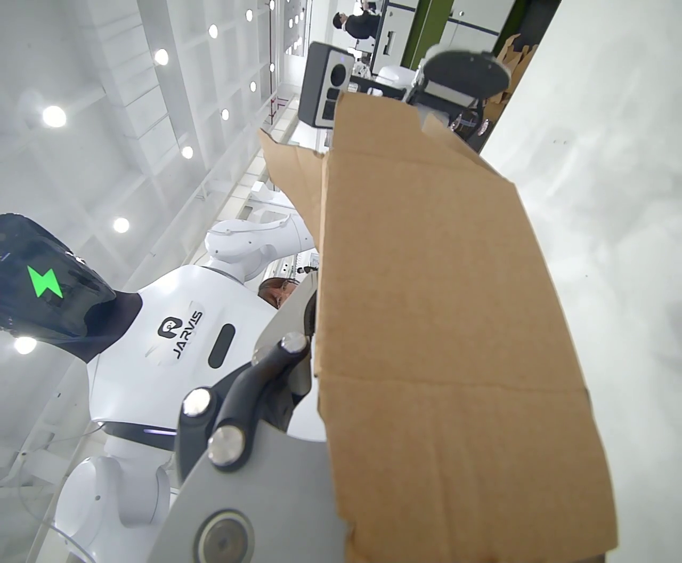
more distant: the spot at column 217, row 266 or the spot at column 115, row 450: The spot at column 217, row 266
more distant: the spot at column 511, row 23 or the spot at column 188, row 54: The spot at column 188, row 54
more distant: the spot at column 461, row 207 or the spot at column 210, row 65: The spot at column 210, row 65
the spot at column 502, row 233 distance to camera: 74 mm
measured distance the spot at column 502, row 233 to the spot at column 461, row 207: 14 mm
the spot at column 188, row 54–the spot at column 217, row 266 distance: 5550 mm
